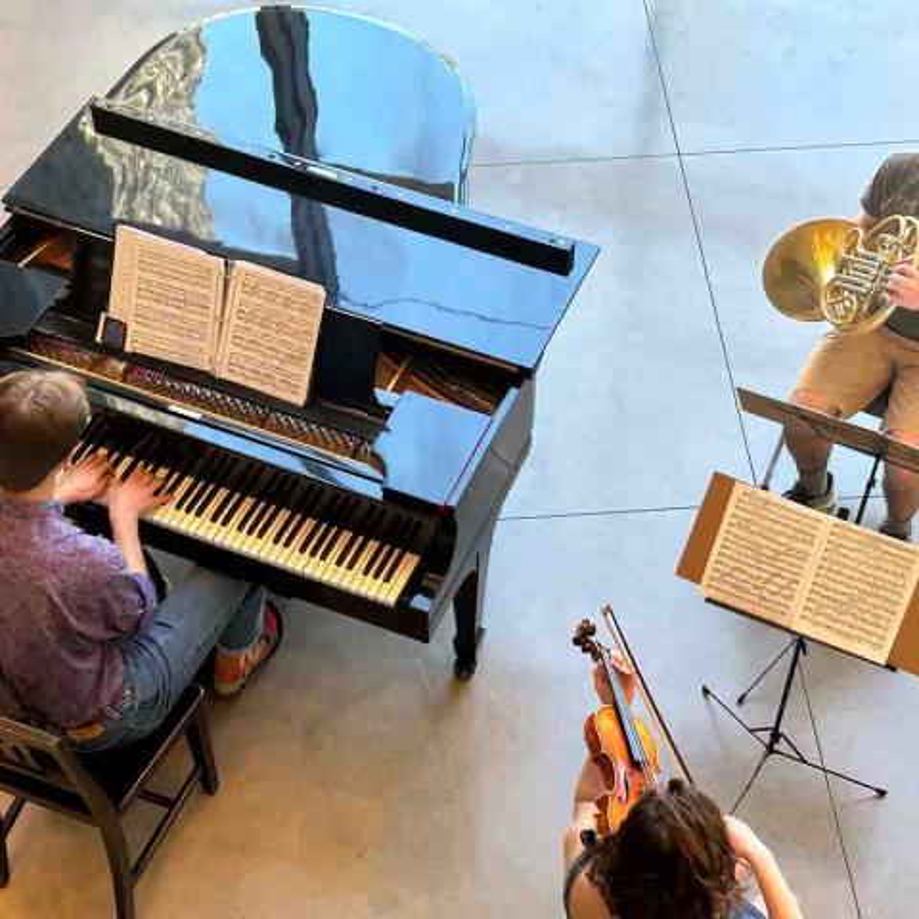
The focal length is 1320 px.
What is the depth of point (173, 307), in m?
3.16
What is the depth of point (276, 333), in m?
3.11
